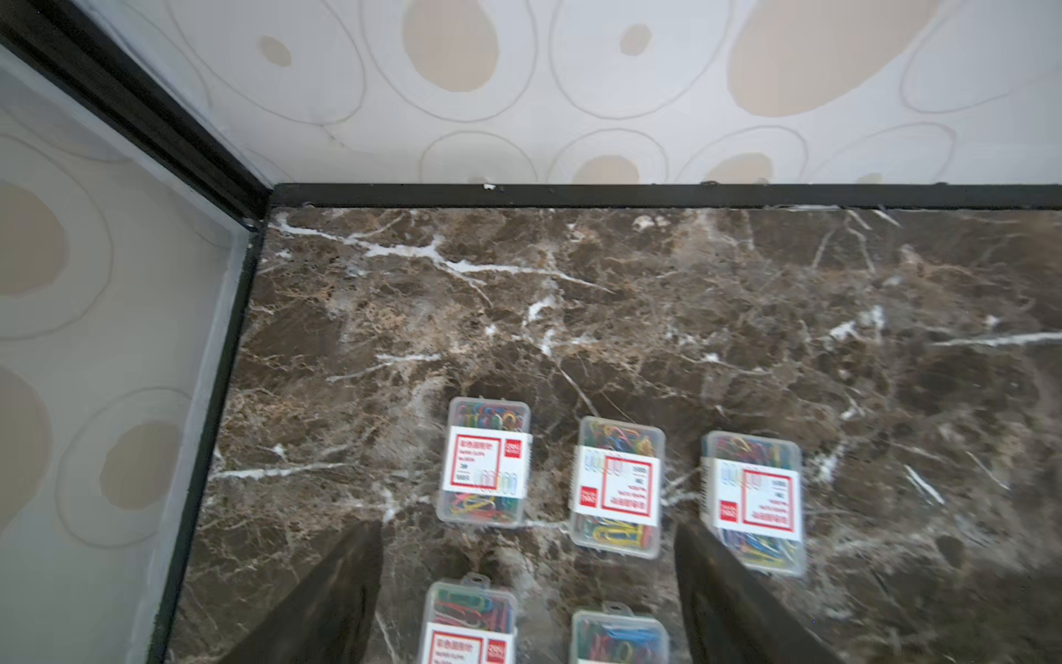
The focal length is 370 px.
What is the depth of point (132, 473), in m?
0.264
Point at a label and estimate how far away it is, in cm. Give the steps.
Pixel: (614, 478)
Edge pixels: (573, 478), (658, 492)
Size in pixels = √((658 - 573)² + (492 - 478)²) = 86 px
Real size ≈ 5.0 cm
Depth = focal length × real size / size in pixels = 370 × 5.0 / 86 = 21.5 cm
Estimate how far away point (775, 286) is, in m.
0.274
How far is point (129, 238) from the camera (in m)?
0.261
